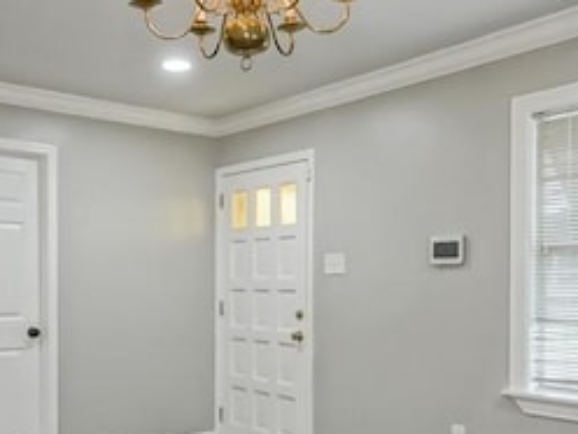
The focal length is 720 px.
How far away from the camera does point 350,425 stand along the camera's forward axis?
14.7ft

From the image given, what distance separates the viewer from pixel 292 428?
192 inches

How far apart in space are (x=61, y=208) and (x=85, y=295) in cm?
62

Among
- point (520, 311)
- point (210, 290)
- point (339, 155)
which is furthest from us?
point (210, 290)

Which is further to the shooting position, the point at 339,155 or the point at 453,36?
the point at 339,155

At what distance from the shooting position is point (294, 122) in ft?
16.7

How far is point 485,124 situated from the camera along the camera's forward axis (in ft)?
12.7

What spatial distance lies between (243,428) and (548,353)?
8.36 feet

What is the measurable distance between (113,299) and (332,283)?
1.60 meters

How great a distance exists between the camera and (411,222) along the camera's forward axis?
13.8 feet

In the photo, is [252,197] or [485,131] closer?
[485,131]

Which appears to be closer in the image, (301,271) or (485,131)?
(485,131)

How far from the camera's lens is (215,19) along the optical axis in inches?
153

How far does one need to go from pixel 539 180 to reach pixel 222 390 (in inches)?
117

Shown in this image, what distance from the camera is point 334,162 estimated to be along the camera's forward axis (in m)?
4.75

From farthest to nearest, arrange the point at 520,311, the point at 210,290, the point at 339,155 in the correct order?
the point at 210,290 > the point at 339,155 > the point at 520,311

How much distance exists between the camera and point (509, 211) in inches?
147

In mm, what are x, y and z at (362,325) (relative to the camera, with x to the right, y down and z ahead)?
(449, 684, 4464)

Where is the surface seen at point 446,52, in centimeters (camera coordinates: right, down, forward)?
(84, -88, 403)

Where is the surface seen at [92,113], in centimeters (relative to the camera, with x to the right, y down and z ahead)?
(-138, -71, 504)

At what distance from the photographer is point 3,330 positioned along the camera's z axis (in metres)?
4.59

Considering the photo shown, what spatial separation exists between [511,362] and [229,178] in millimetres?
2725

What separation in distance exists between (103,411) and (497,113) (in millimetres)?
3242
